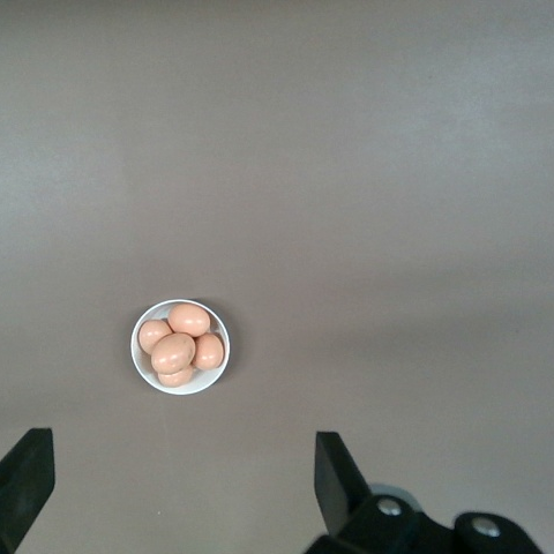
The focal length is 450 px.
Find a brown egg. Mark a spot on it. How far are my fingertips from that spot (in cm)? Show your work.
Where the fingertips would meet: at (188, 441), depth: about 16.4 cm
Brown egg: at (172, 354), depth: about 51.1 cm
Ahead = object depth - fingertip depth = 51.1 - 16.4 = 34.7 cm
Right of the fingertips: about -4.0 cm
Down from the fingertips: about 2.7 cm
Distance = sqrt(ahead^2 + right^2 + down^2) = sqrt(34.7^2 + (-4.0)^2 + 2.7^2) = 35.0 cm
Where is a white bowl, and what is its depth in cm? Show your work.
Position in the image: (203, 380)
Edge pixels: (130, 346), (229, 346)
Apparent size = 229 - 130 = 99 px
Real size: about 12.0 cm
Depth = focal length * real size / apparent size = 450 * 12.0 / 99 = 54.5 cm
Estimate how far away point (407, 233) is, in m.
0.56
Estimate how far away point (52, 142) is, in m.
0.55
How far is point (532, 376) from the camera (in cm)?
58.7
